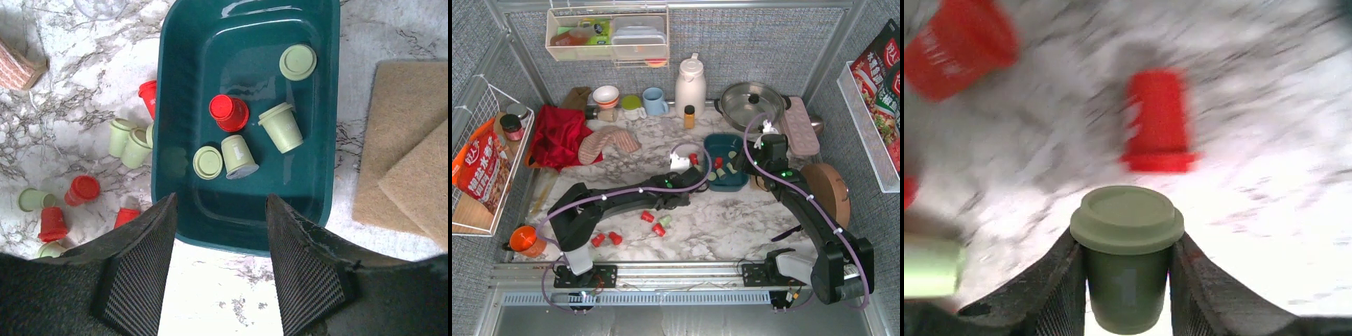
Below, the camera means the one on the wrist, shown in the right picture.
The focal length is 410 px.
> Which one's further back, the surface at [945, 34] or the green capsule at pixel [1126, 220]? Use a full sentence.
Comparing how far the surface at [945, 34] and the green capsule at pixel [1126, 220] are from the camera, the farther is the surface at [945, 34].
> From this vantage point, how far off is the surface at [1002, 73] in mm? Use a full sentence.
The distance between the lens and the surface at [1002, 73] is 191 millimetres.
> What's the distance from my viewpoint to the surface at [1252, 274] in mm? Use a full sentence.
From where the picture was taken, the surface at [1252, 274] is about 213 millimetres away.
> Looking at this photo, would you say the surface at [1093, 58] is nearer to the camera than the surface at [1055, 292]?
No
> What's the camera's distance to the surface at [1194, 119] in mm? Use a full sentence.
The z-distance from the camera to the surface at [1194, 119] is 197 millimetres.
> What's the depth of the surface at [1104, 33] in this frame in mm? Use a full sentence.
In camera coordinates, the surface at [1104, 33] has a depth of 189 millimetres.
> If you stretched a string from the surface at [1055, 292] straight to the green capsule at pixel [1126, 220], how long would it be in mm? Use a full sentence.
The surface at [1055, 292] and the green capsule at pixel [1126, 220] are 44 millimetres apart.
